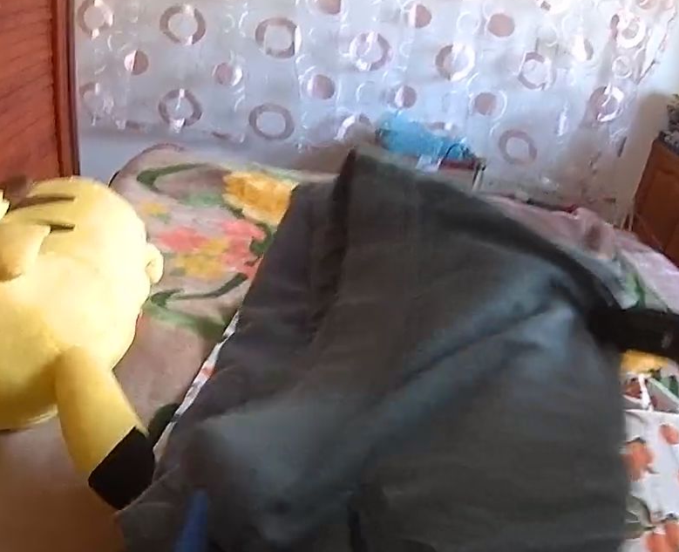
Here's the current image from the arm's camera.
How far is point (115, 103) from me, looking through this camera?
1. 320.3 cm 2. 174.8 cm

2

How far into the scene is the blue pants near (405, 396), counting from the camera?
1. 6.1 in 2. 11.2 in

1

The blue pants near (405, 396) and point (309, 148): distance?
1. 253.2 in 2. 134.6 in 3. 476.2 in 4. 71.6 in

4

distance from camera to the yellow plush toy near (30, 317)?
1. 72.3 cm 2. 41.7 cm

2

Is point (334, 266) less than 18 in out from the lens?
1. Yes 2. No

1

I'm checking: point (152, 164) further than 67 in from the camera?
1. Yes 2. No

2

